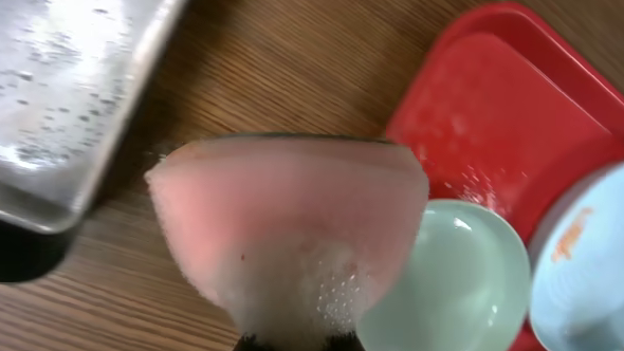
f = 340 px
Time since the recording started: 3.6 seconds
Prompt: Give an estimate of the distance between the point at 291,223 and pixel 105,53.
Response: roughly 153 mm

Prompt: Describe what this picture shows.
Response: A blurry pink object is seen close to the camera above a wooden surface, with a metal tray on the left and a red tray and pale round dishes on the right.

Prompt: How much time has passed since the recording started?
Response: 3.6 seconds have passed since the recording started.

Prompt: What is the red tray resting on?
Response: The red tray is resting on a wooden surface.

Prompt: What's the depth to the point at 291,223?
Response: roughly 76 mm

